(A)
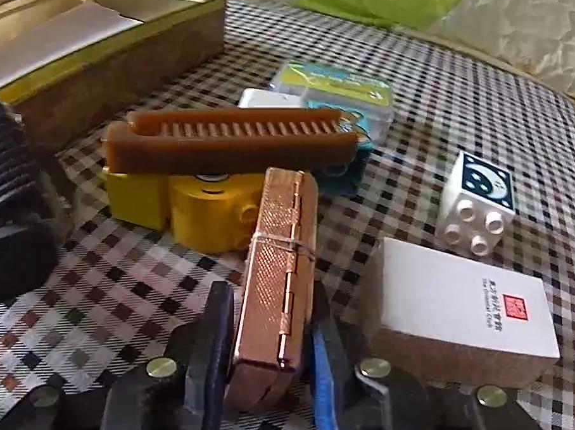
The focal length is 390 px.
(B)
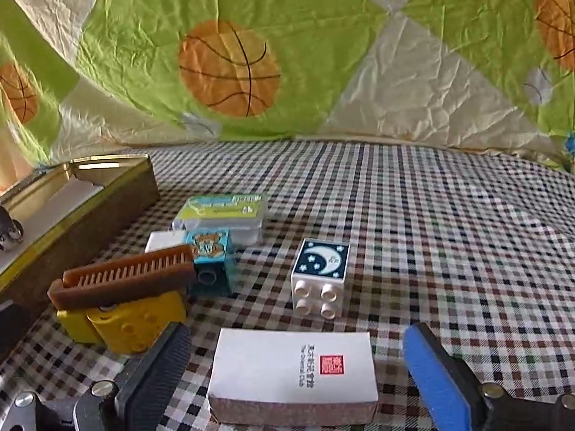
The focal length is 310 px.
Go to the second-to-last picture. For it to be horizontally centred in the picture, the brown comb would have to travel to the right.
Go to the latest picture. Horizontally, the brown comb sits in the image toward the left.
